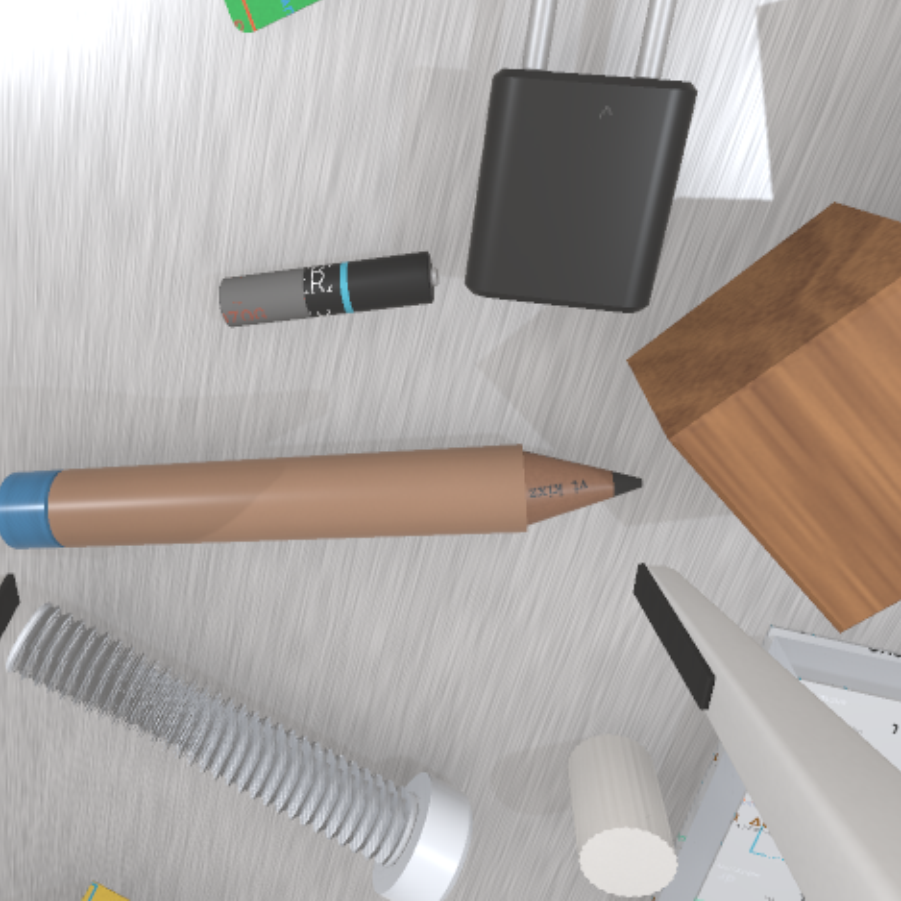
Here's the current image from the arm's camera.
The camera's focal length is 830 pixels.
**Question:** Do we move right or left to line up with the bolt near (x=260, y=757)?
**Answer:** left

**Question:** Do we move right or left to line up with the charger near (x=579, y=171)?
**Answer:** right

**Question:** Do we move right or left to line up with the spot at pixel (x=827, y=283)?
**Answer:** right

